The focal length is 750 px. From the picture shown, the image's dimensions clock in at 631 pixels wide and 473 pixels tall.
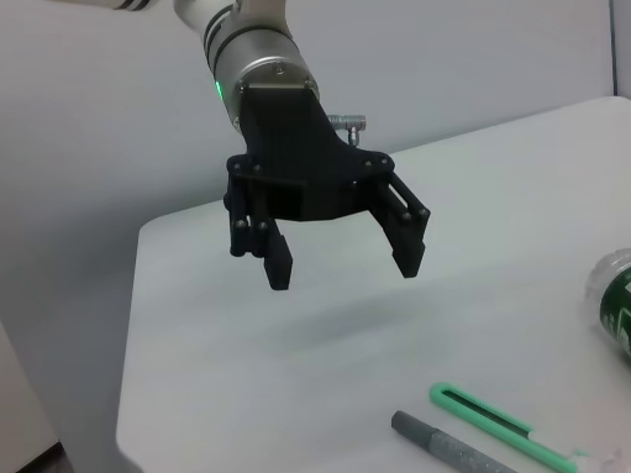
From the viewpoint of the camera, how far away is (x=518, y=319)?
540mm

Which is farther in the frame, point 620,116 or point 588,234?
point 620,116

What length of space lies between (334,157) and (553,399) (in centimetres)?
20.5

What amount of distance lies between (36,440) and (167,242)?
89.2cm

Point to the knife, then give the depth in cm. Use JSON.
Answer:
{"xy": [499, 424], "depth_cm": 44.0}

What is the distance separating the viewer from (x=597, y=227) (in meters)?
0.63

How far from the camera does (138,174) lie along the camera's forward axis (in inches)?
33.97

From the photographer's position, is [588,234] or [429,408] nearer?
[429,408]

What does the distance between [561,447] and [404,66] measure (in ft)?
1.78

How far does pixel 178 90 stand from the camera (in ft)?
2.73

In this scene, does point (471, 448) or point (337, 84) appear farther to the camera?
point (337, 84)

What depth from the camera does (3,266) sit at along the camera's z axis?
864mm

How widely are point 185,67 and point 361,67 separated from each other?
7.69 inches

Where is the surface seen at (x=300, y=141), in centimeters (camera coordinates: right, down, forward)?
(-0.8, -5.3, 41.2)

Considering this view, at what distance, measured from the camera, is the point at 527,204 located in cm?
69.9

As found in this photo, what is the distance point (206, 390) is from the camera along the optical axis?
1.795 ft

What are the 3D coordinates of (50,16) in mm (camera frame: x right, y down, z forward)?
(-264, -220, 763)

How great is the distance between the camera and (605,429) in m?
0.43
